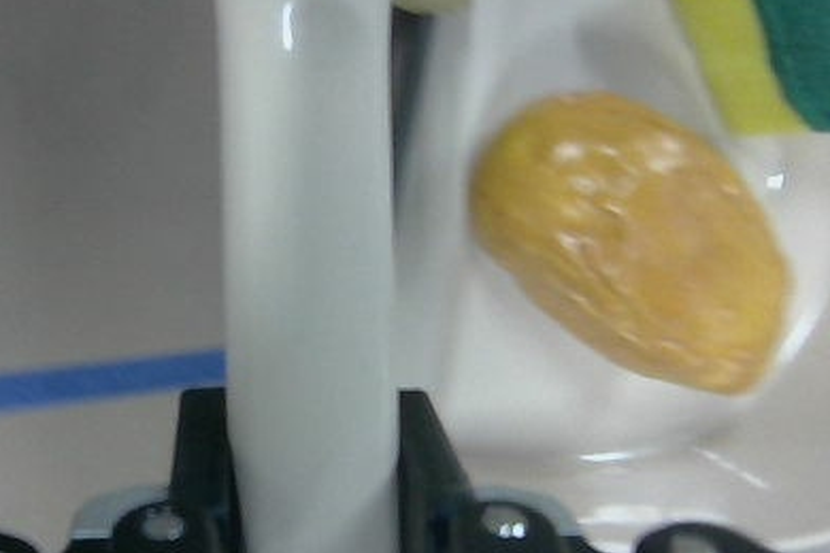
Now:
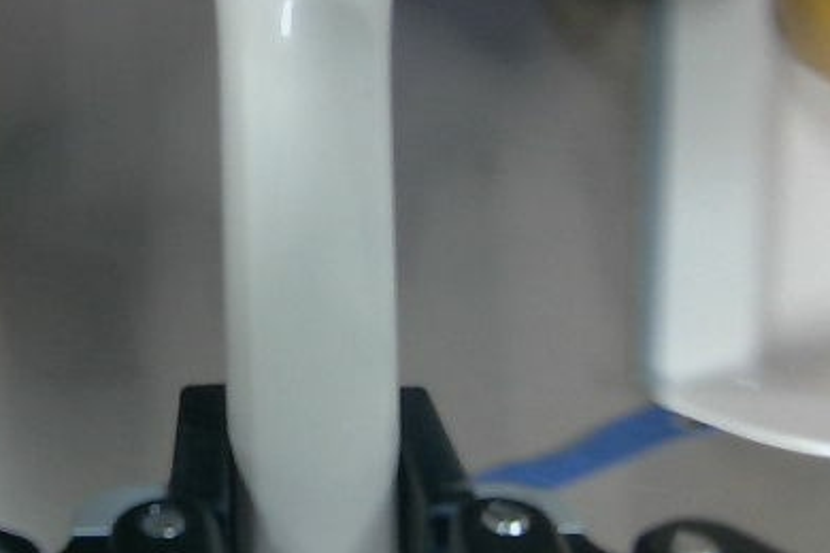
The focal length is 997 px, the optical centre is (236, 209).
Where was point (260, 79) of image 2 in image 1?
moved
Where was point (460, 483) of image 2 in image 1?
on the gripper
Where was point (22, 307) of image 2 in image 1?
[81, 259]
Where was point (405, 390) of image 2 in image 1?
on the gripper
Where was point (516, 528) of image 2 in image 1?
on the gripper
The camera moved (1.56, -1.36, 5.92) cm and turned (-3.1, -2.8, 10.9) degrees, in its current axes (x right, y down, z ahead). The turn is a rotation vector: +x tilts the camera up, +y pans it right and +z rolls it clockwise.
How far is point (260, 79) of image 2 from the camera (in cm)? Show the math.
In image 1: it moved, so can't triangulate
Depth ≈ 13.4 cm
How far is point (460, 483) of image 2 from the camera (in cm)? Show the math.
In image 1: it moves with the camera, so can't triangulate
Depth ≈ 12.5 cm
